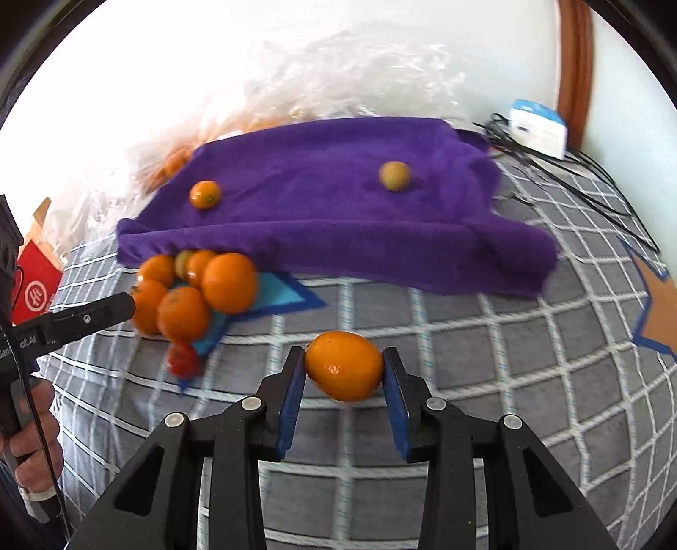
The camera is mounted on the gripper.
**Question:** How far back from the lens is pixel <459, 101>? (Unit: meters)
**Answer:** 0.288 m

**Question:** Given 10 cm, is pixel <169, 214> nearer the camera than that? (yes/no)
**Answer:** no

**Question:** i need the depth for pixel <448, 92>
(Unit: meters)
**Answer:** 0.281 m

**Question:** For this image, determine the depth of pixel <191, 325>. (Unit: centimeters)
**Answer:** 14.3 cm

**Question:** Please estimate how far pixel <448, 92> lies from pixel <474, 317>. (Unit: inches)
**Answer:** 13.6 in

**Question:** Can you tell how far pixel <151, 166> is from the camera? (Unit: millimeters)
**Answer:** 297 mm

